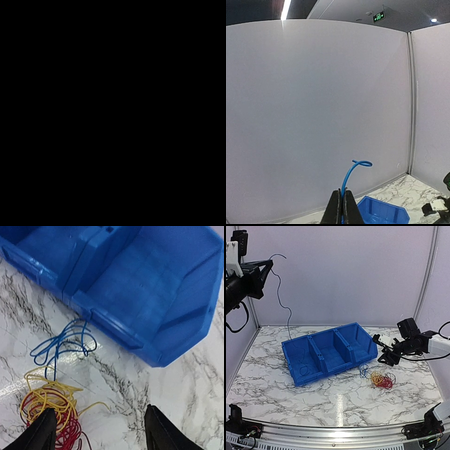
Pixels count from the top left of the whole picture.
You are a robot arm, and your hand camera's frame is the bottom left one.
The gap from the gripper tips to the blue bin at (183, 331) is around 14.2 centimeters.
